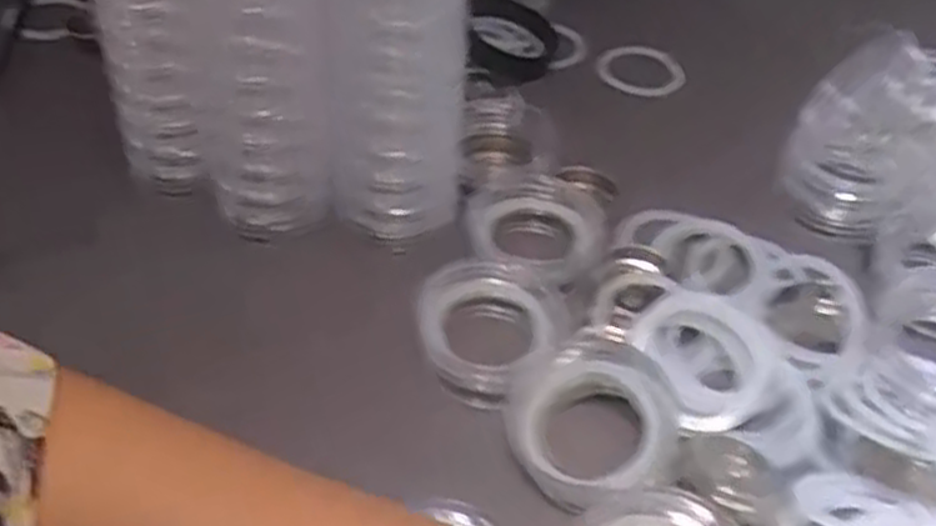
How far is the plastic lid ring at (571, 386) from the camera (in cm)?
39.7
